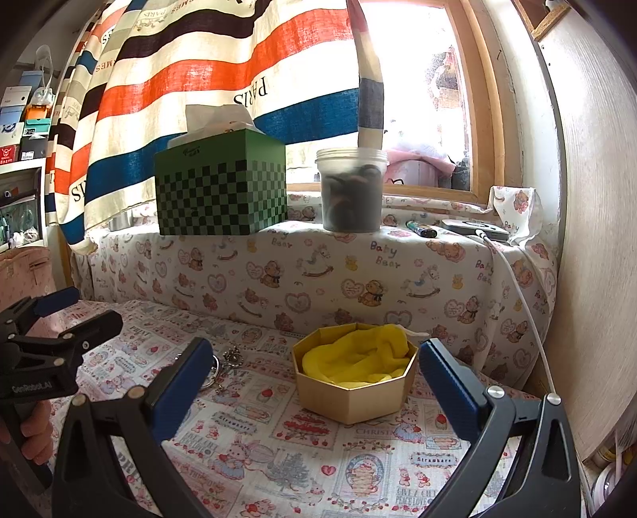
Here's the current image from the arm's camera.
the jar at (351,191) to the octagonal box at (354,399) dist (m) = 0.224
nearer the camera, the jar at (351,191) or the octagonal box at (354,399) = octagonal box
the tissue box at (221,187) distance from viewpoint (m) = 0.276
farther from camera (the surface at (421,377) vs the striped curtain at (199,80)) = striped curtain at (199,80)
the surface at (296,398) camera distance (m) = 0.216
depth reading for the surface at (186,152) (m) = 0.269
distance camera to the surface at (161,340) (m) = 0.286
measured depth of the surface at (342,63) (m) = 0.230
